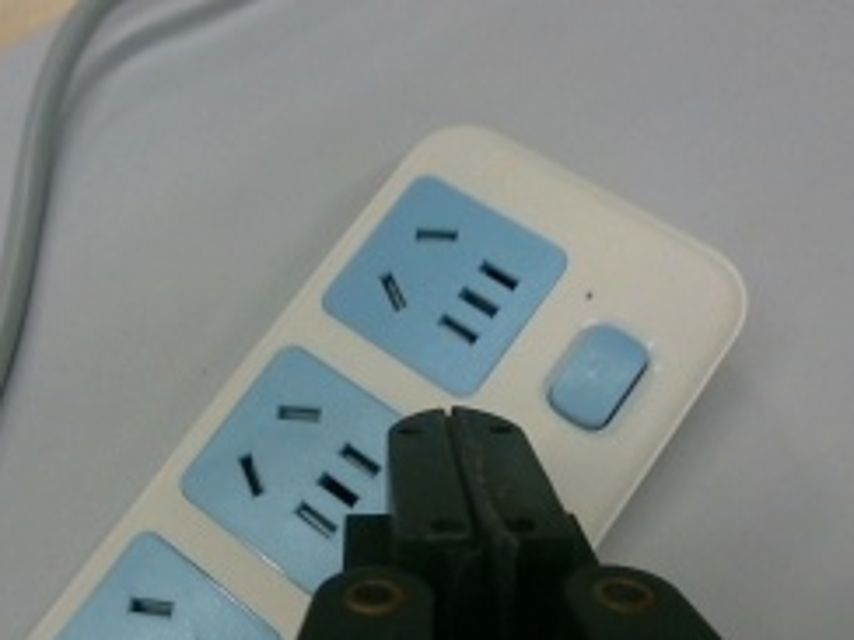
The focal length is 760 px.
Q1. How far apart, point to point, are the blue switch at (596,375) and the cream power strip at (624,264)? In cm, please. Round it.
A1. 2 centimetres

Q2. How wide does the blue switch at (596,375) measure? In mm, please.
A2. 12 millimetres

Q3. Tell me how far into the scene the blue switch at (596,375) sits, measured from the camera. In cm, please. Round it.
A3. 13 centimetres

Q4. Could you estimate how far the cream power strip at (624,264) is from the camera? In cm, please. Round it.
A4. 14 centimetres

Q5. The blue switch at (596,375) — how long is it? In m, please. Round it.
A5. 0.02 metres

